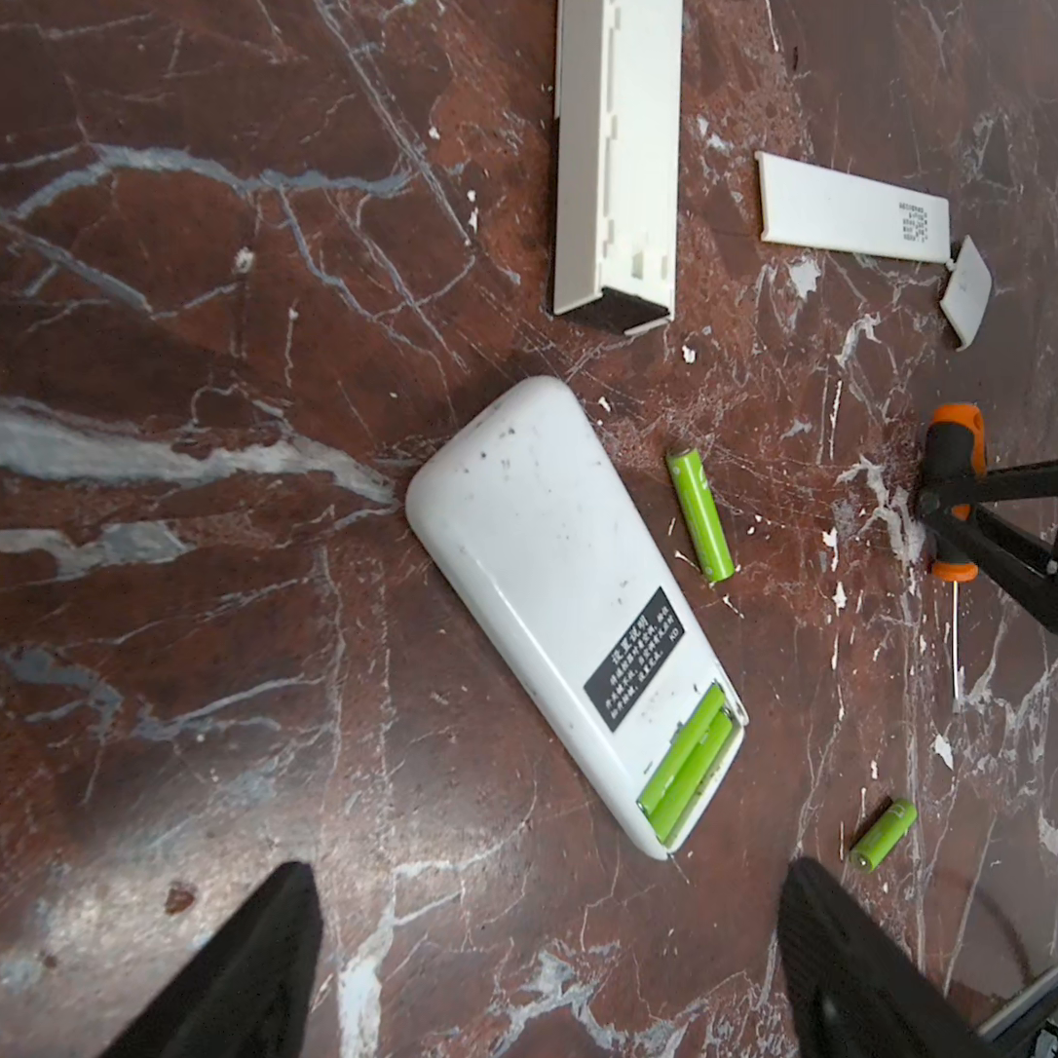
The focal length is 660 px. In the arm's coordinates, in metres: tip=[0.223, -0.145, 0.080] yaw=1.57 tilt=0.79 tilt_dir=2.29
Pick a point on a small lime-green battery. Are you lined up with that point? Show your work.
Small lime-green battery: pixel (685, 465)
Going straight down, the gripper lands at: (349, 765)
Error right in the image ≈ 0.104 m
Error up in the image ≈ 0.071 m
Image right, in the arm's axes = (cos(yaw), sin(yaw)) = (cos(1.57), sin(1.57)) = (0.001, 1.000)
Image up, in the arm's axes = (-sin(yaw), cos(yaw)) = (-1.000, 0.001)
Move = error right * image right + error up * image up = 0.104 * (0.001, 1.000) + 0.071 * (-1.000, 0.001) = (-0.071, 0.104) m
Target = tip + move = (0.223, -0.145) + (-0.071, 0.104) = (0.152, -0.041) m
Distance to move = sqrt((-0.071)^2 + 0.104^2) = 0.126 m
Lined up (within 0.02 m)? 0.126 >= 0.02, so no
